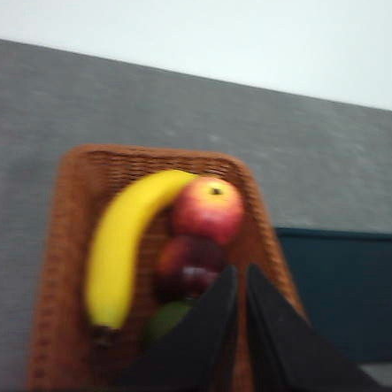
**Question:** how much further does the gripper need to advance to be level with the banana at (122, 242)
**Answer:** 20 centimetres

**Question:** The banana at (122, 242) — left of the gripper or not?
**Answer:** yes

